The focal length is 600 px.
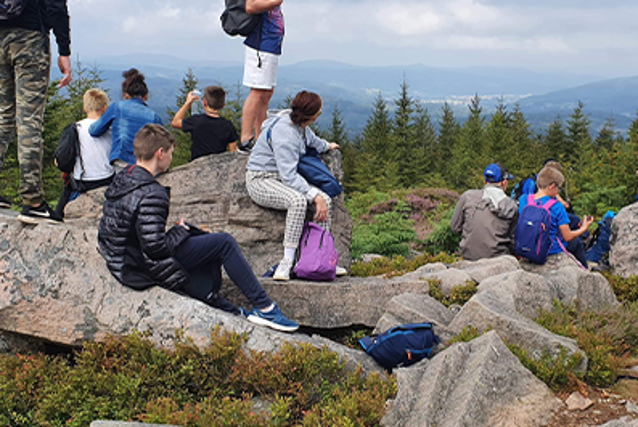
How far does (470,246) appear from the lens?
10.9m

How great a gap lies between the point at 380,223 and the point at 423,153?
96.5 feet

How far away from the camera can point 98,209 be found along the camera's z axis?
9471mm

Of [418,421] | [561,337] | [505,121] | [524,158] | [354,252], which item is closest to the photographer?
[418,421]

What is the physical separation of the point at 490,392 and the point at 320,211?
3.44 metres

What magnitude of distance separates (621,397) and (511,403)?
1347mm

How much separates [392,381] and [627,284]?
5575 millimetres

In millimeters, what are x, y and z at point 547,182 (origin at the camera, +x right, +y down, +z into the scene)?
(4032, -556, 10333)

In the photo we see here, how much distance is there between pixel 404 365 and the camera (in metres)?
6.83

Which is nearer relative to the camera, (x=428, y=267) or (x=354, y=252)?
(x=428, y=267)

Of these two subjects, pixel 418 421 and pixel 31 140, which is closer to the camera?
pixel 418 421

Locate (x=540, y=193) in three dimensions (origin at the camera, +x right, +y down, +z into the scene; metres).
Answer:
(4.03, -0.37, 10.64)

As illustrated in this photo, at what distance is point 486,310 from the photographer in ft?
22.0

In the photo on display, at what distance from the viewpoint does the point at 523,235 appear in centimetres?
1036

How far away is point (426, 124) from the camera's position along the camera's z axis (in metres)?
64.5

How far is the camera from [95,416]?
6.26 m

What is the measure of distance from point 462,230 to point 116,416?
7.19 m

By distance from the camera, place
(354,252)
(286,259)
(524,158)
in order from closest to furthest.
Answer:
(286,259)
(354,252)
(524,158)

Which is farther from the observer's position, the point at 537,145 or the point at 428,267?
the point at 537,145

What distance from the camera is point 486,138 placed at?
4663cm

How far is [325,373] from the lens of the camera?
21.1ft

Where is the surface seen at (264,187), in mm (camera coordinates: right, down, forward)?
(-757, -379, 8363)

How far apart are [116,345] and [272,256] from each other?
2912mm
